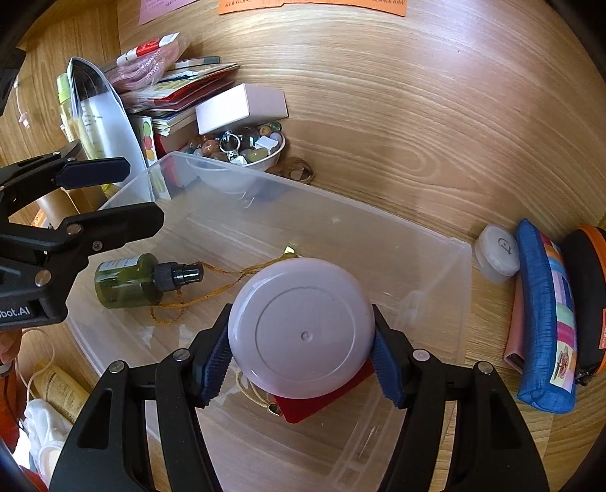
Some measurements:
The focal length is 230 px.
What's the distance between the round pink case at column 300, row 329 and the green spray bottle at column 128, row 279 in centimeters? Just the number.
13.5
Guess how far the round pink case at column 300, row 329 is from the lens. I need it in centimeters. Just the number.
8.6
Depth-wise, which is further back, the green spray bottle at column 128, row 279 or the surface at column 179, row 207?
surface at column 179, row 207
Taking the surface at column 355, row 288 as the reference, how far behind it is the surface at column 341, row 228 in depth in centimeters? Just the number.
6.3
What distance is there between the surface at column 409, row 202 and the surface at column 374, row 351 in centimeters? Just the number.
20.9
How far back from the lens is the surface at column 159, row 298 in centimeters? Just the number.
15.5
